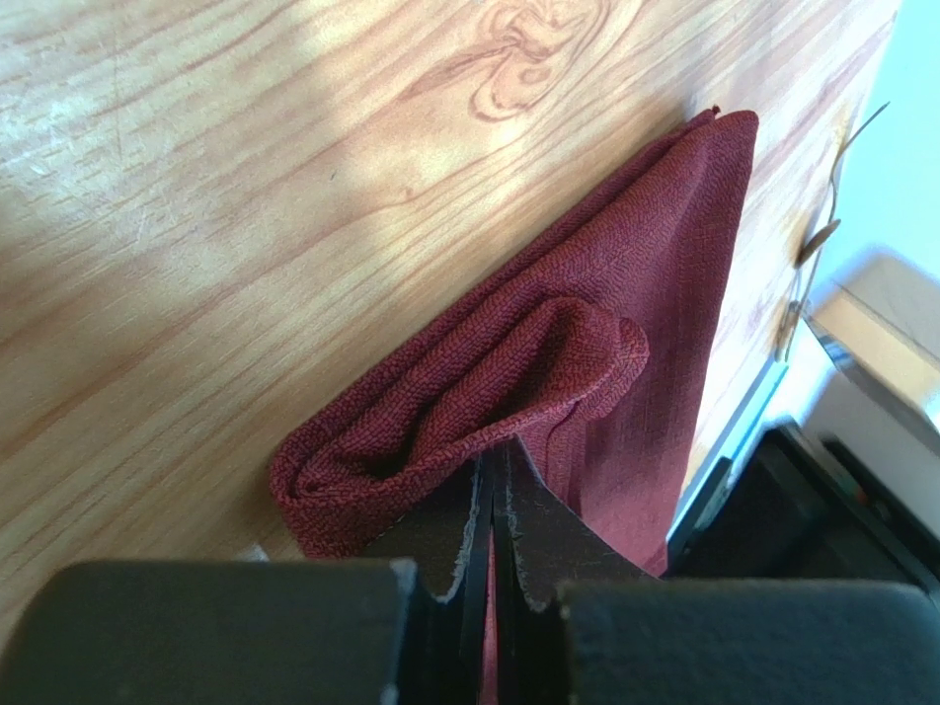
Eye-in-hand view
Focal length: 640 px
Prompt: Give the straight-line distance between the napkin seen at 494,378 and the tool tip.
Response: About 23 mm.

